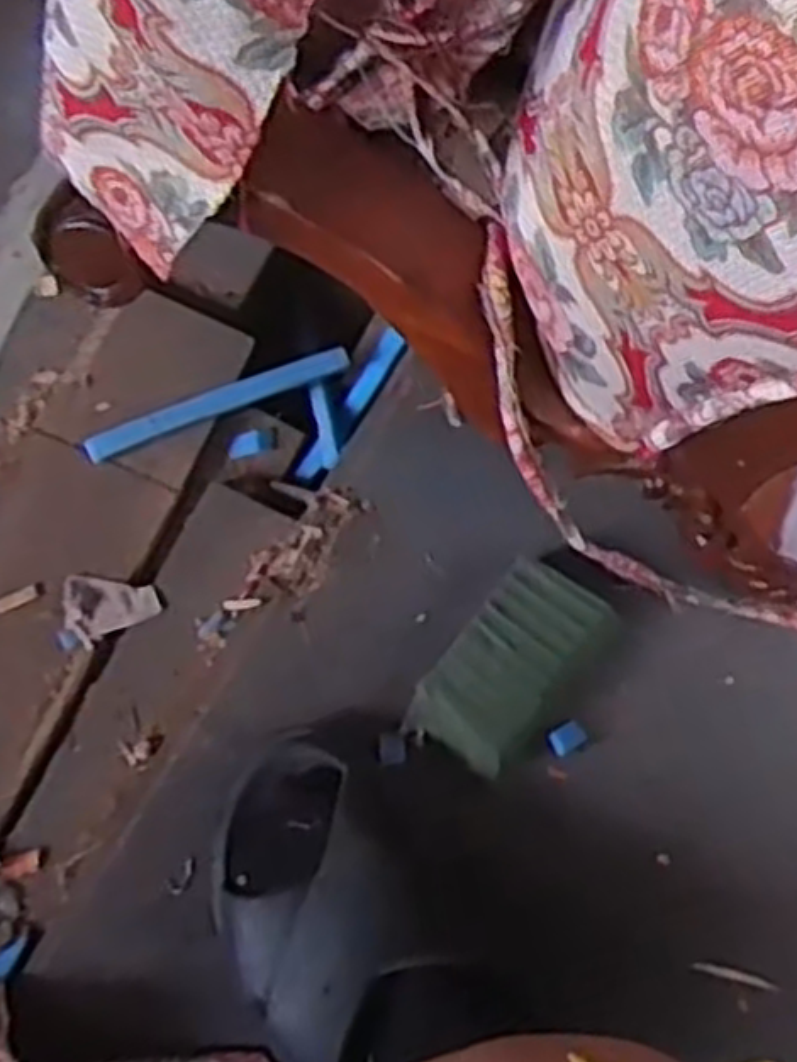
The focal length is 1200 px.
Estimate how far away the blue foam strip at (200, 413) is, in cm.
68.9
